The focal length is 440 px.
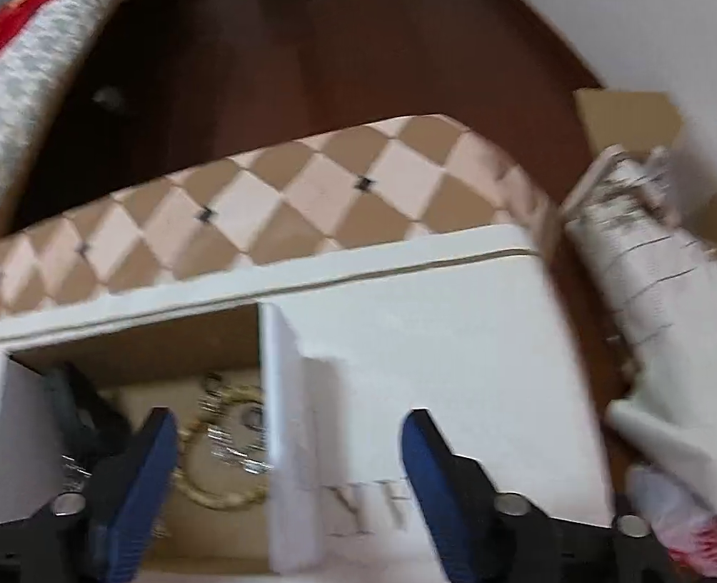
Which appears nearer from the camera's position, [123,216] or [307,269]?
[307,269]

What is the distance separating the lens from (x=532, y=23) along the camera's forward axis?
1.11m

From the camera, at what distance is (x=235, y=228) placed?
0.31 m

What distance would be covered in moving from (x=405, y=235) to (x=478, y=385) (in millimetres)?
110

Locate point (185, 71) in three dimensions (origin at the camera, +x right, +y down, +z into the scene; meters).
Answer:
(-0.547, -0.742, 1.250)

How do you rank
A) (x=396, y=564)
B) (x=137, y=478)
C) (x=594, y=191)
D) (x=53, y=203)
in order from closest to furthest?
(x=137, y=478) → (x=396, y=564) → (x=594, y=191) → (x=53, y=203)

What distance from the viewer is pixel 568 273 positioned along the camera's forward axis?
747mm

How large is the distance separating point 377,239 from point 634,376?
0.48 meters

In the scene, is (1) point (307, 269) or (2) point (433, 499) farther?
(1) point (307, 269)

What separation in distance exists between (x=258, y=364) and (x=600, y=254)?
1.744 ft

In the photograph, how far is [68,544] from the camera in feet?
0.18

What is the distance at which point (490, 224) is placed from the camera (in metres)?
0.29

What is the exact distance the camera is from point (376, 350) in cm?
25.7

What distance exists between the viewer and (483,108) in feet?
3.25

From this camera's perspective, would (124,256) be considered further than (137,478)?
Yes

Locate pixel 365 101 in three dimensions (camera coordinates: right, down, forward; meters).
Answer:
(0.029, -0.476, 1.041)

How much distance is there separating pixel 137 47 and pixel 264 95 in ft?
2.72

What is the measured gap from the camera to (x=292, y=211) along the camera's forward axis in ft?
1.02

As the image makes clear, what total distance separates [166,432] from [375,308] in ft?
0.61

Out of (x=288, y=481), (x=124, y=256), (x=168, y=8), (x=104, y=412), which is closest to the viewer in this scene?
(x=288, y=481)

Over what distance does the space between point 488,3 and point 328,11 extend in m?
0.56

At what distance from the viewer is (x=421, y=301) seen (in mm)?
268

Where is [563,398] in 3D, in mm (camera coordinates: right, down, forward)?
(120, 59, 230)
